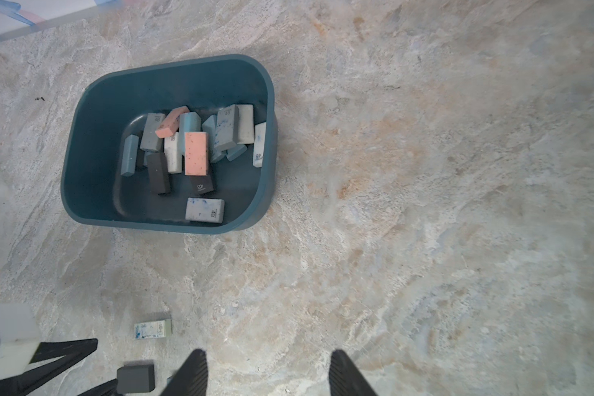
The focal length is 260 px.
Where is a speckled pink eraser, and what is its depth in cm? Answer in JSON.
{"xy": [170, 124], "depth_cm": 30.0}
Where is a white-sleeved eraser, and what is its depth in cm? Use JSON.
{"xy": [203, 210], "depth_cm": 29.3}
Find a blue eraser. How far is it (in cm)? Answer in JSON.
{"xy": [132, 140], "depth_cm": 31.3}
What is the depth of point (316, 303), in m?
0.256
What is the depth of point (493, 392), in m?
0.207
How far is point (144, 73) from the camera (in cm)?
28.2
